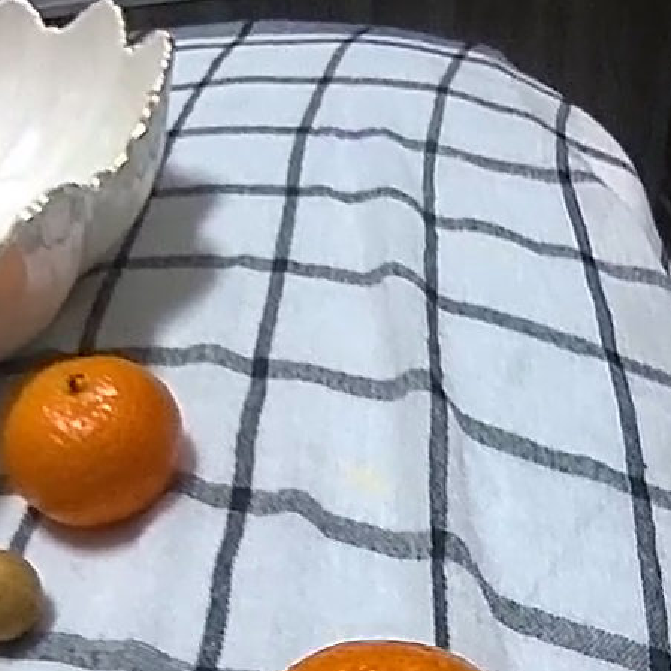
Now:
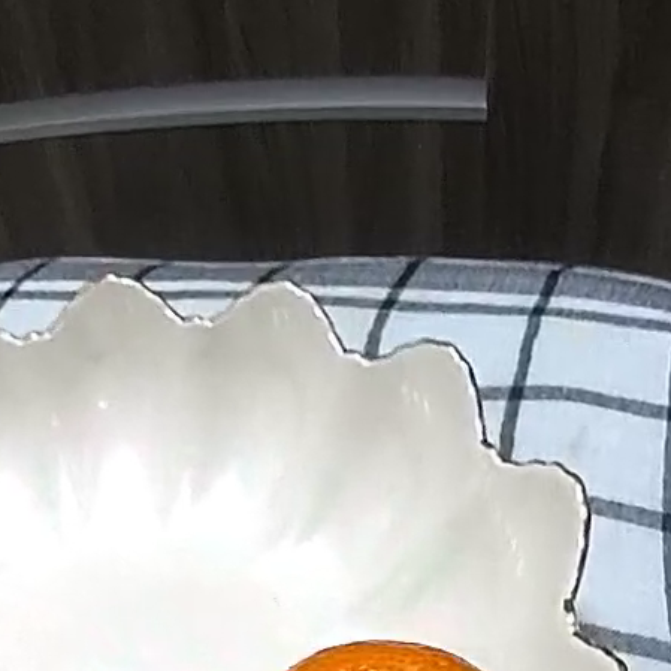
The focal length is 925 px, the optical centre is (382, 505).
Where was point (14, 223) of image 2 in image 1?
out of view
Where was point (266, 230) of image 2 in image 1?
hidden
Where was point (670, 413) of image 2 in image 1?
[322, 80]
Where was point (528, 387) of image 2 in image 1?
[212, 80]
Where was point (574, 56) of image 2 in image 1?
out of view
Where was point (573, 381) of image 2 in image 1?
[248, 73]
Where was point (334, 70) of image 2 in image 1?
out of view
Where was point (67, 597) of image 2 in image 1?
out of view
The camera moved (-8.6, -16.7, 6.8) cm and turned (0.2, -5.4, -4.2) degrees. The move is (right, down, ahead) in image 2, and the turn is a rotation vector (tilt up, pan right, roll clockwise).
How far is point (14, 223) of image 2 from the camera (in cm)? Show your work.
Same point in image 1: out of view, so can't triangulate
Depth ≈ 79.5 cm
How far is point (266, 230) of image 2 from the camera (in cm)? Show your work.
Same point in image 1: hidden, so can't triangulate
Depth ≈ 79.7 cm
